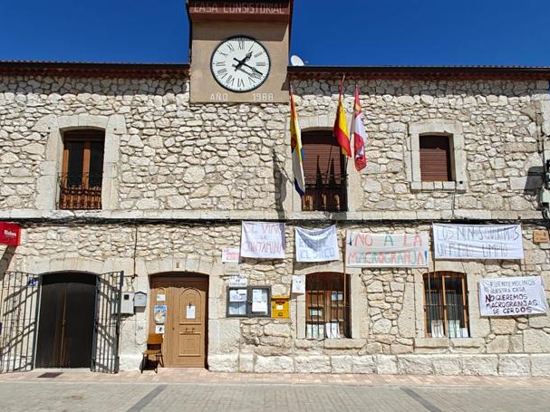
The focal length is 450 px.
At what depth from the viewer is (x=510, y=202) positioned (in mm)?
8157

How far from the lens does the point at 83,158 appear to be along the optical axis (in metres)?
8.42

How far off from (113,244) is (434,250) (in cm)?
567

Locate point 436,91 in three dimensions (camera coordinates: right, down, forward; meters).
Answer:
(3.07, -2.19, 8.52)

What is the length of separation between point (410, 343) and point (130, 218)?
17.5 feet

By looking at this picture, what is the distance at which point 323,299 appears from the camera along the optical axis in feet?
26.4

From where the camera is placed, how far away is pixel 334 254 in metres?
7.91

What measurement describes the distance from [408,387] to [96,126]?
22.7 ft

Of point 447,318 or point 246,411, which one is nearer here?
point 246,411

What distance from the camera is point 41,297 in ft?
25.9

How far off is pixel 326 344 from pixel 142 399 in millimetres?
3161

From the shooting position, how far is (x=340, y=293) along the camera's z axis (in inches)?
317

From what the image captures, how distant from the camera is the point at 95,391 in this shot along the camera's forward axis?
20.9 ft

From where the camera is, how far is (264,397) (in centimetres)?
611

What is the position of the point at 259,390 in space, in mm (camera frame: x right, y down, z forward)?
(-222, 2675, 6498)

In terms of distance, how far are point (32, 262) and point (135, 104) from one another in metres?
3.35

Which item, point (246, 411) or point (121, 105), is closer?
point (246, 411)

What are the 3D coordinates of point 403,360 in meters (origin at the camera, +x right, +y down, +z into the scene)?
(2.20, 2.64, 7.64)

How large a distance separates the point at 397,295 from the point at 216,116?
4.61 meters

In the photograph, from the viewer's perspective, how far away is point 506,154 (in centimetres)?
830

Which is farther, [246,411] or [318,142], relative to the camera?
[318,142]
